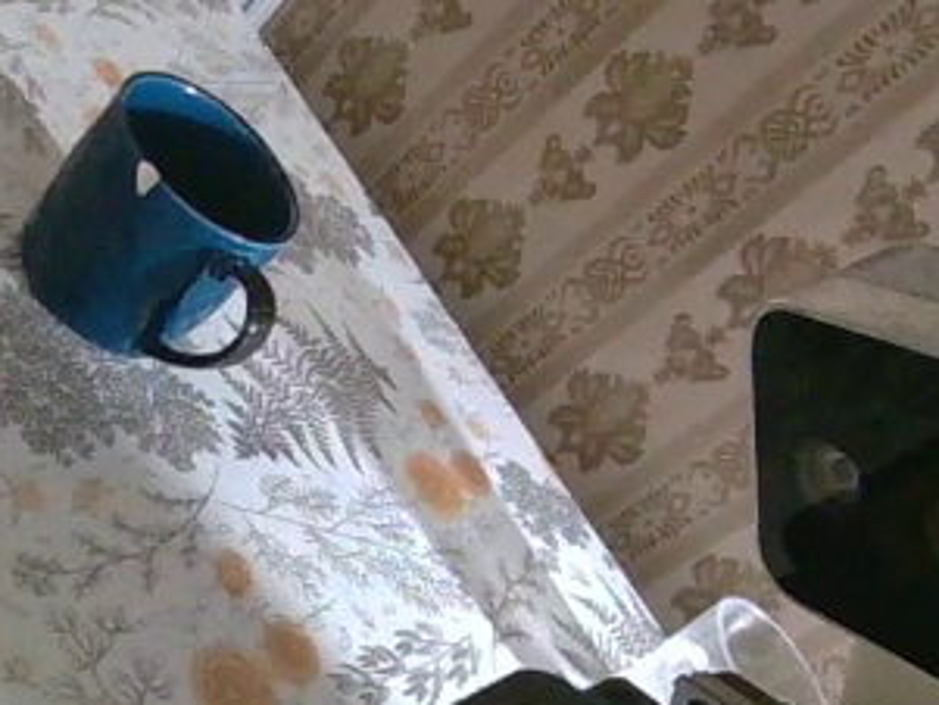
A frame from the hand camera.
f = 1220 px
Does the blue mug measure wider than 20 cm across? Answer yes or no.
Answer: no
